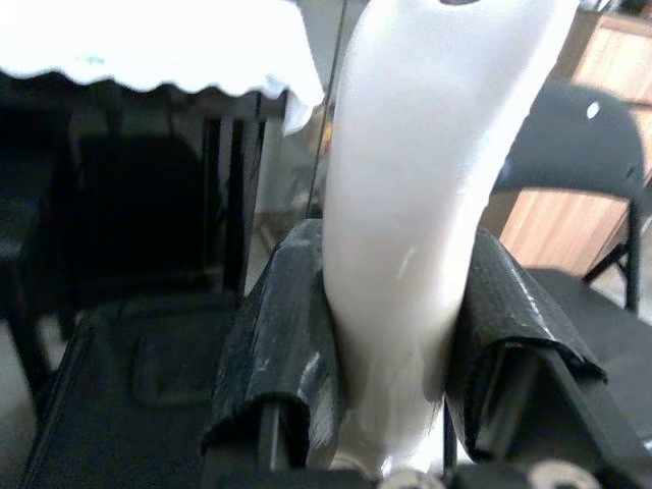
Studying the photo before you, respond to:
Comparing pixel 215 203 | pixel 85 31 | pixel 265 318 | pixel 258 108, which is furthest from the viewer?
pixel 215 203

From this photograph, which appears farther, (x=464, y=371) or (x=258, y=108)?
(x=258, y=108)

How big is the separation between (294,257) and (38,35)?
524 millimetres

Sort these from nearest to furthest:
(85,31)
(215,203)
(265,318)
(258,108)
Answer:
(265,318)
(85,31)
(258,108)
(215,203)

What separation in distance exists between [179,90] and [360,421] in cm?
58.9

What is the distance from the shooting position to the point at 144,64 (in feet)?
1.605

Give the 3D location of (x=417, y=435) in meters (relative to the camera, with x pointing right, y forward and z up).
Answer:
(0.016, 0.071, -0.033)

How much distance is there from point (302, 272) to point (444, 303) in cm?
2.2

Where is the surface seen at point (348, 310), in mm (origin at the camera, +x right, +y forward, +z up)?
(3, 63, -11)

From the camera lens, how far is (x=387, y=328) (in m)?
0.062

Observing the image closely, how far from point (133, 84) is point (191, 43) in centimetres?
8.7

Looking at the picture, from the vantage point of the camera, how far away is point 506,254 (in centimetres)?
6.9

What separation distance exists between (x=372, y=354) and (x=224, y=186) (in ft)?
2.875

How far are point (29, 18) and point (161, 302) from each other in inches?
19.48

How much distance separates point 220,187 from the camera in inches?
35.71

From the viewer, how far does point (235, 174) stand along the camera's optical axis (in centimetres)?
77.4

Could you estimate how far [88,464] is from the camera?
0.479 m

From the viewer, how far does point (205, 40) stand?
1.631 ft

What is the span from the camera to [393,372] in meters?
0.066

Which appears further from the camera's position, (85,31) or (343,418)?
(85,31)

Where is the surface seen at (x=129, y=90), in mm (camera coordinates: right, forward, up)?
(-266, 554, 204)

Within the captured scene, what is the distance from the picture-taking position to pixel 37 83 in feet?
1.701
